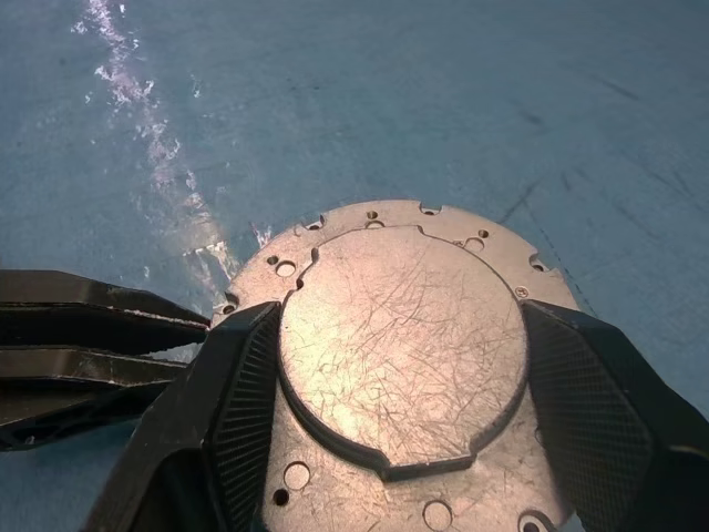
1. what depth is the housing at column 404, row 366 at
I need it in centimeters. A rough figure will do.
9
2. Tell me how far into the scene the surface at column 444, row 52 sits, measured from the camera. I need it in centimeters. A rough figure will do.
24
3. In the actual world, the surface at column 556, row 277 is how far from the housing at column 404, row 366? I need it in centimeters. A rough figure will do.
5
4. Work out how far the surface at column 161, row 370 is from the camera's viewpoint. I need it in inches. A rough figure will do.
4
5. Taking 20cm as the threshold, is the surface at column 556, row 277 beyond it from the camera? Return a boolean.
False
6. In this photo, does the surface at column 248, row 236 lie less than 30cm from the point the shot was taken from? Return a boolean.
True
